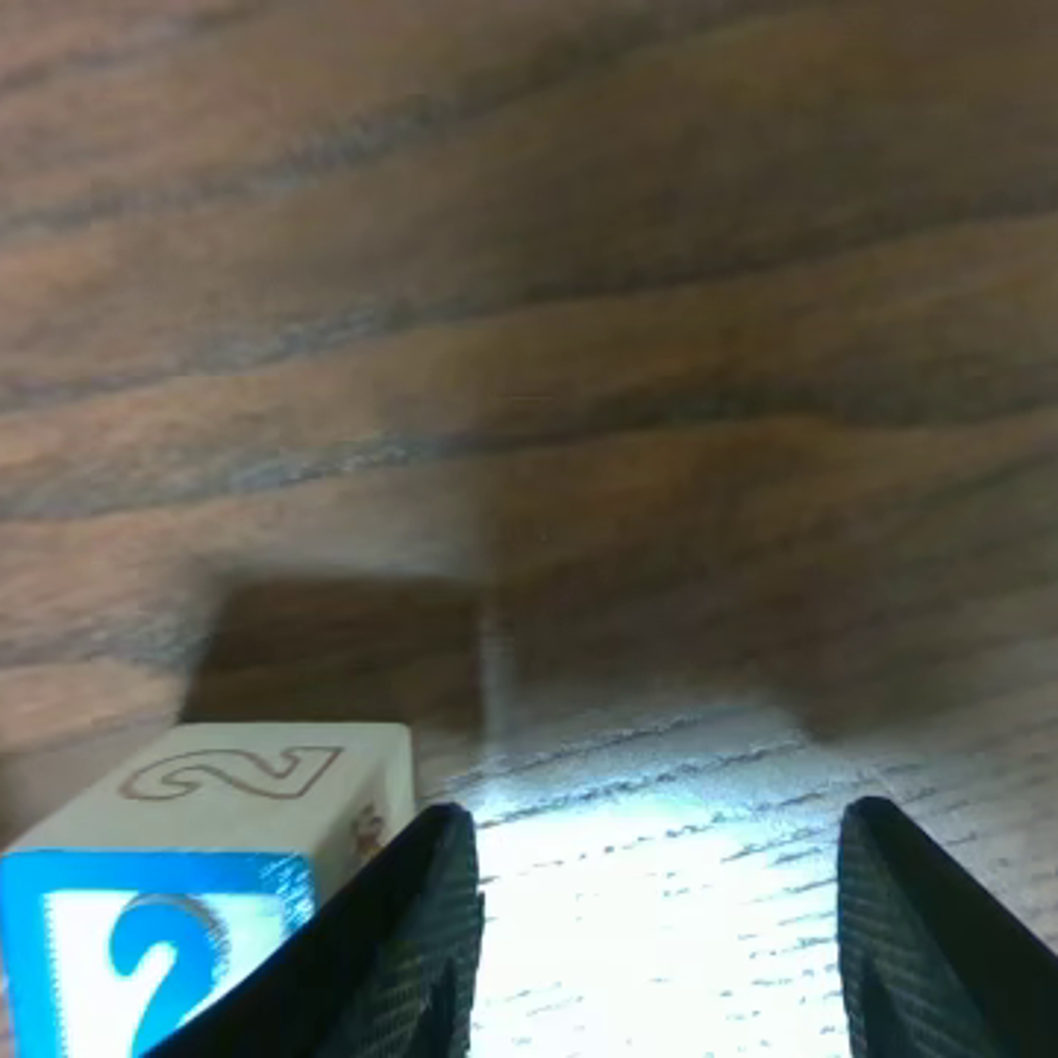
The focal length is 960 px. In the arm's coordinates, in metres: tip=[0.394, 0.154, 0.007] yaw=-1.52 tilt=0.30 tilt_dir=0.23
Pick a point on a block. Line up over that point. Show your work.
Block: at (180, 865)
Going straight down, the gripper lands at: (654, 798)
Gap right in the image ≈ -0.041 m
Gap up in the image ≈ 0.005 m (as if seen from straight overhead; perspective puts the point's pixel below the landing spot)
Image right, in the arm's axes = (cos(yaw), sin(yaw)) = (cos(-1.52), sin(-1.52)) = (0.051, -0.999)
Image up, in the arm's axes = (-sin(yaw), cos(yaw)) = (0.999, 0.051)
Move = gap right · image right + gap up · image up = -0.041 · (0.051, -0.999) + 0.005 · (0.999, 0.051) = (0.003, 0.041) m
New position = tip + move = (0.394, 0.154) + (0.003, 0.041) = (0.397, 0.195) m
Length of the move = √(0.003² + 0.041²) = 0.041 m
Lined up to begin with (within 0.02 m)? 0.041 ≥ 0.02, so no
